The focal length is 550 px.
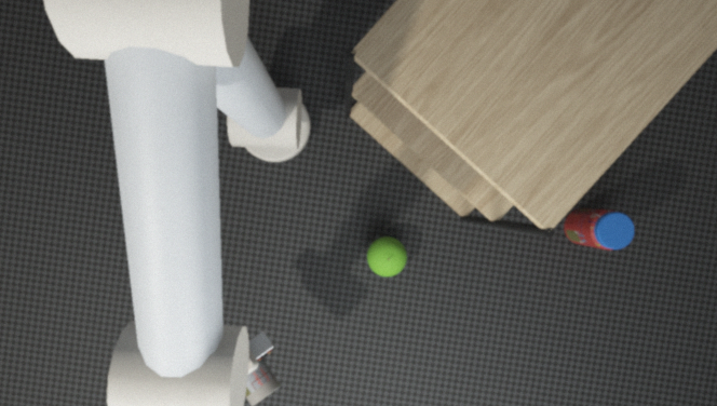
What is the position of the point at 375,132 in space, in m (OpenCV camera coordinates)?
(0.028, -0.121, 0.958)

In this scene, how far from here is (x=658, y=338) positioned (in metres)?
0.992

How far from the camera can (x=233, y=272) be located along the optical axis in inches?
38.24

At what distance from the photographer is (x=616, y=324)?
99.0 cm

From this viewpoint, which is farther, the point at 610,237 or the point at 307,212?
the point at 307,212

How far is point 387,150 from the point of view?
0.977 meters

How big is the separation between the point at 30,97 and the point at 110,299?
0.378 m

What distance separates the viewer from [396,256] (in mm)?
918

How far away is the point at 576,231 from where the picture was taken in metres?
0.931

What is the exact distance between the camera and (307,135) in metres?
0.941

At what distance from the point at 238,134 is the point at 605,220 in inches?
22.56

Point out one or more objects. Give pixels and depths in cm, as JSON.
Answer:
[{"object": "jar", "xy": [599, 228], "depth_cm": 85.6}]

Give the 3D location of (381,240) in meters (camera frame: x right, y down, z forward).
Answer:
(0.039, 0.063, 0.933)

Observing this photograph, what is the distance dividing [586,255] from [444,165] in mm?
392

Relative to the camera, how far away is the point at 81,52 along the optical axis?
347 millimetres

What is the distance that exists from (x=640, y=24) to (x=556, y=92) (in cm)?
10.8
